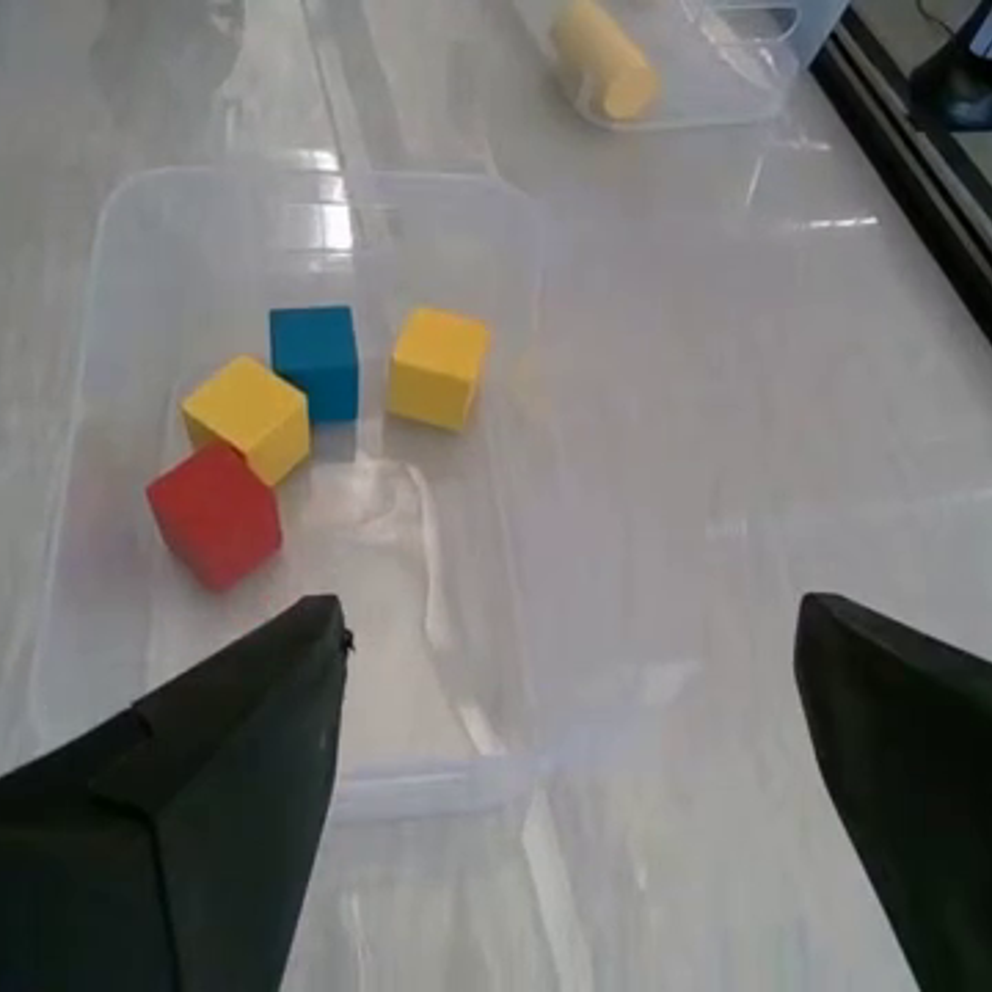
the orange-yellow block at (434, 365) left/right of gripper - Left.
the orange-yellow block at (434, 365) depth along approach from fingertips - 218 millimetres.
